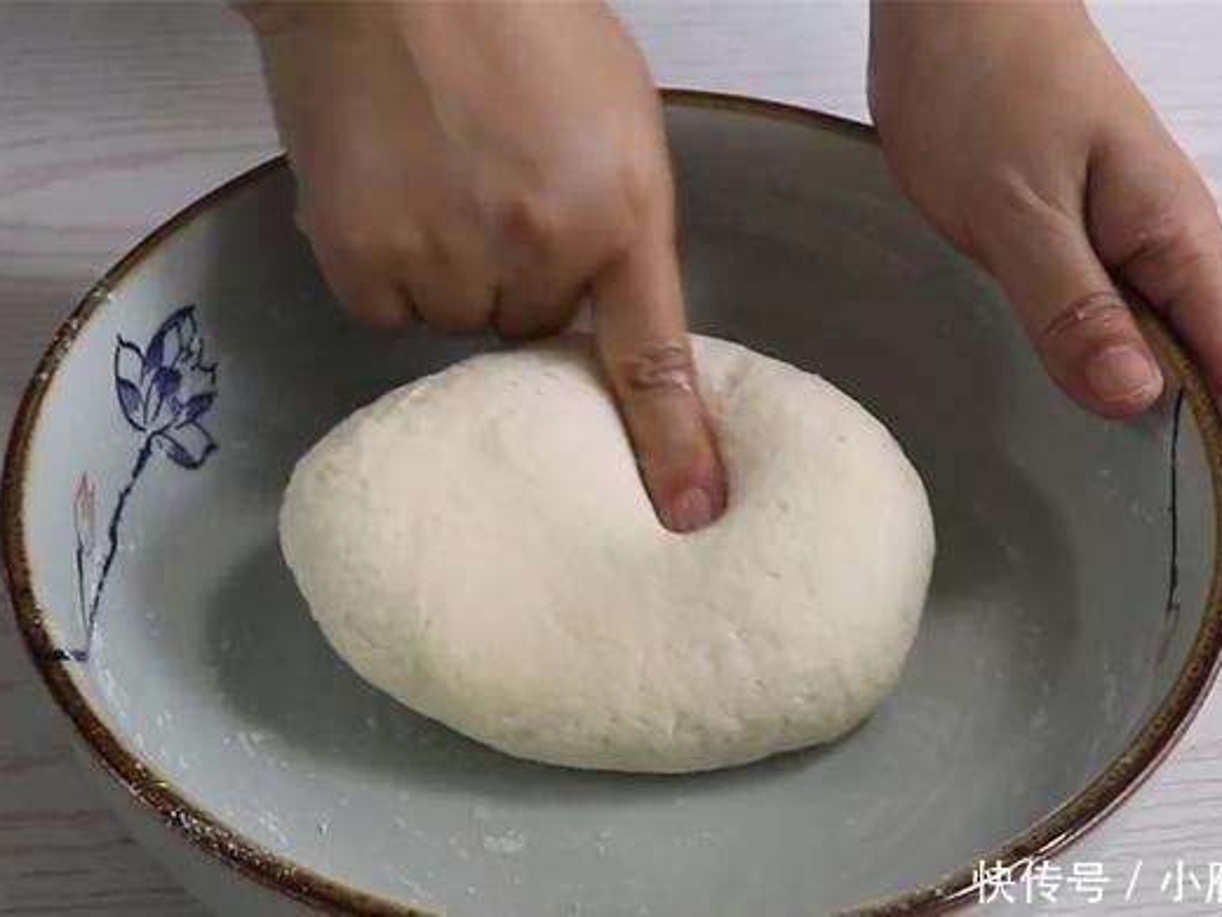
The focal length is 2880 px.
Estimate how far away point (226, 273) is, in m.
0.657
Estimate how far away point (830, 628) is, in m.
0.596
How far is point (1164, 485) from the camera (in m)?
0.604
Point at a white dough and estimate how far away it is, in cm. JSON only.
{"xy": [588, 577], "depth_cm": 60.0}
